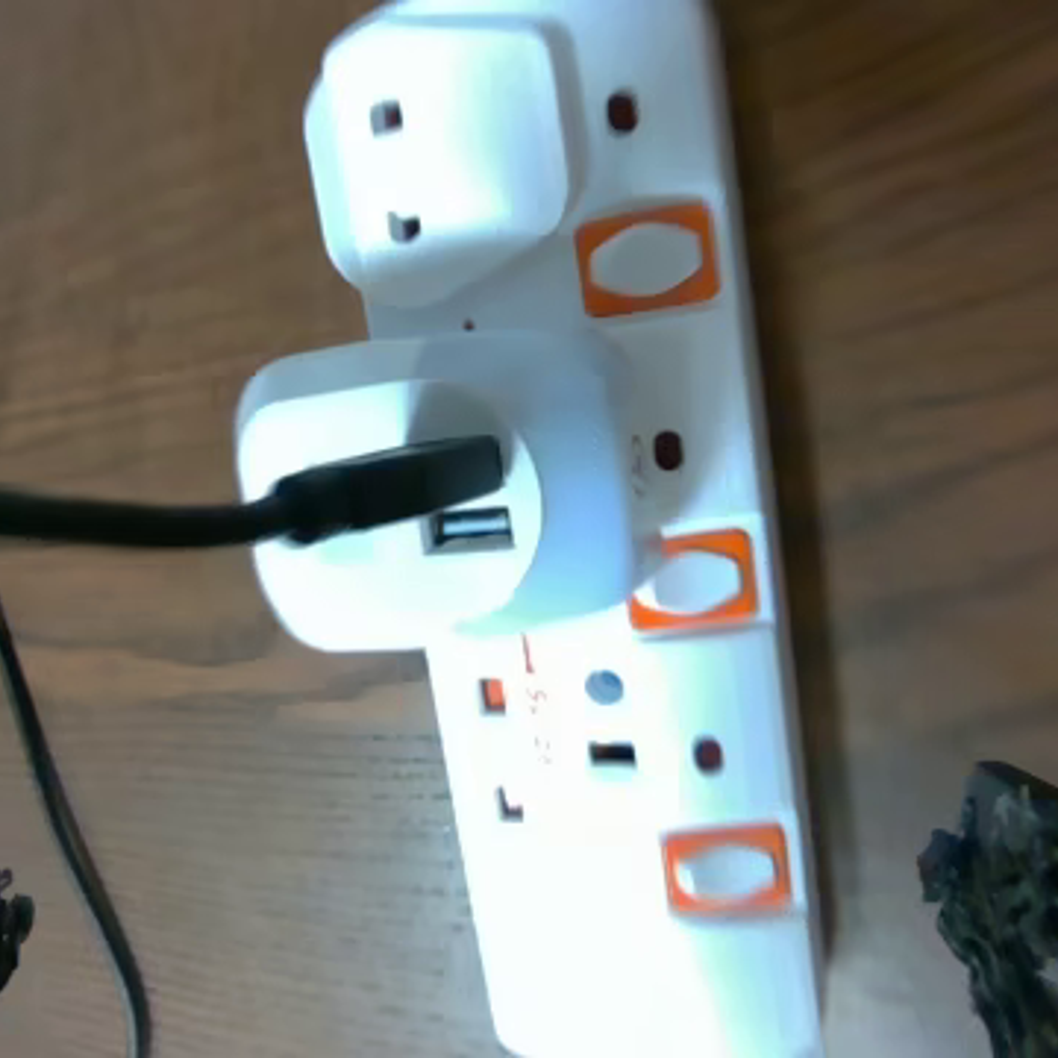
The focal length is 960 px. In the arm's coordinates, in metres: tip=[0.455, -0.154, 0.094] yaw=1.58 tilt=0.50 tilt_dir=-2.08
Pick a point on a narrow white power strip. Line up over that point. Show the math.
Narrow white power strip: at (615, 715)
Spot straight below the gripper: (639, 645)
Offset right in the image ≈ -0.003 m
Offset up in the image ≈ -0.014 m
Image right, in the arm's axes = (cos(yaw), sin(yaw)) = (cos(1.58), sin(1.58)) = (-0.009, 1.000)
Image up, in the arm's axes = (-sin(yaw), cos(yaw)) = (-1.000, -0.009)
Move = offset right × image right + offset up × image up = -0.003 × (-0.009, 1.000) + (-0.014) × (-1.000, -0.009) = (0.014, -0.003) m
Target = tip + move = (0.455, -0.154) + (0.014, -0.003) = (0.469, -0.157) m
Length of the move = √(0.014² + (-0.003)²) = 0.014 m
Lined up to begin with (within 0.02 m)? 0.014 < 0.02, so yes
